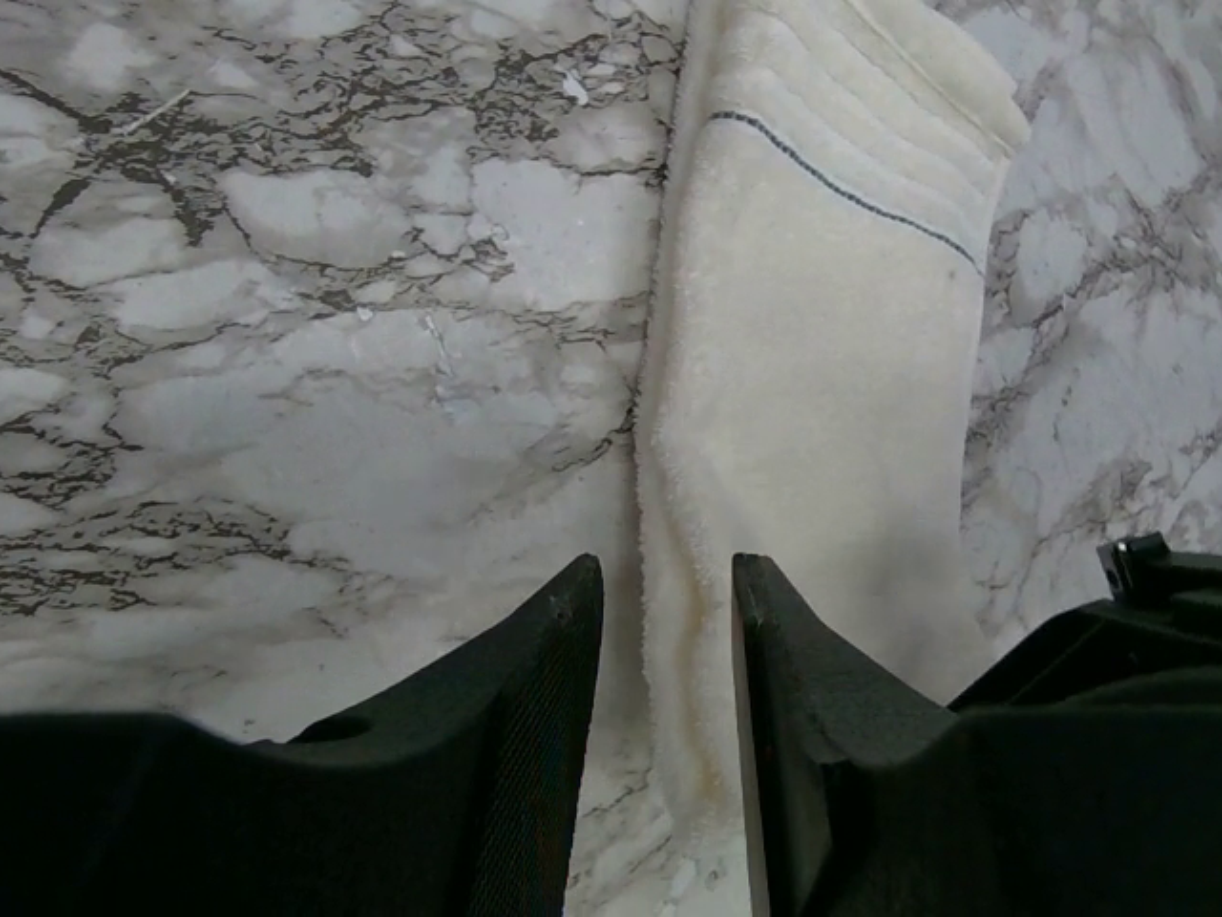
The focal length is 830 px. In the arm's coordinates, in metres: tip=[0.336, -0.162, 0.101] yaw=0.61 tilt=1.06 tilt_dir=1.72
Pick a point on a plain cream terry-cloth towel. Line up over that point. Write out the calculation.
Plain cream terry-cloth towel: pixel (852, 128)
Spot straight below the gripper: (463, 545)
Offset right in the picture ≈ 0.133 m
Offset up in the picture ≈ 0.140 m
Picture right, in the arm's axes = (cos(yaw), sin(yaw)) = (cos(0.61), sin(0.61)) = (0.820, 0.573)
Picture up, in the arm's axes = (-sin(yaw), cos(yaw)) = (-0.573, 0.820)
Move = offset right × picture right + offset up × picture up = 0.133 × (0.820, 0.573) + 0.140 × (-0.573, 0.820) = (0.029, 0.191) m
Goal = tip + move = (0.336, -0.162) + (0.029, 0.191) = (0.365, 0.029) m
Length of the move = √(0.029² + 0.191²) = 0.193 m
Lined up before the move (within 0.02 m)? 0.193 ≥ 0.02, so no
